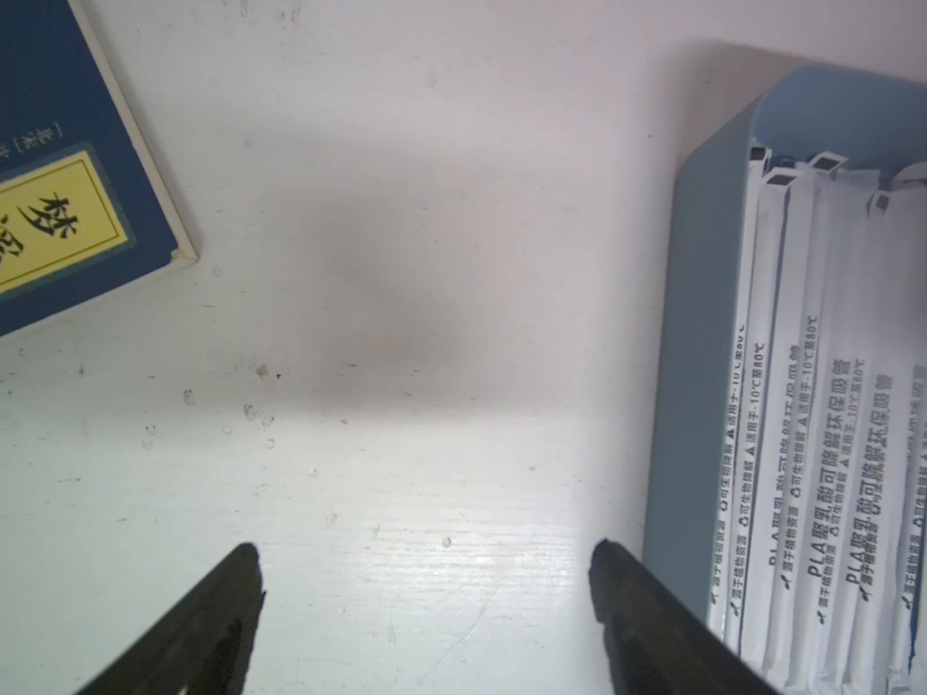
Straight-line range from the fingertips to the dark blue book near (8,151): 179 mm.
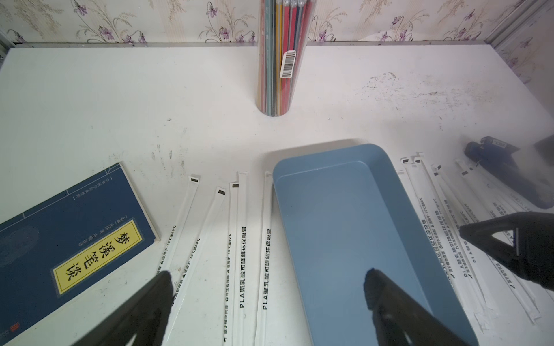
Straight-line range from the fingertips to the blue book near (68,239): 292 mm.
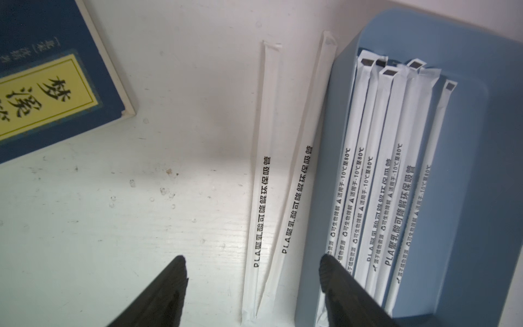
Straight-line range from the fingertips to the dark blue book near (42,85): 163 mm.
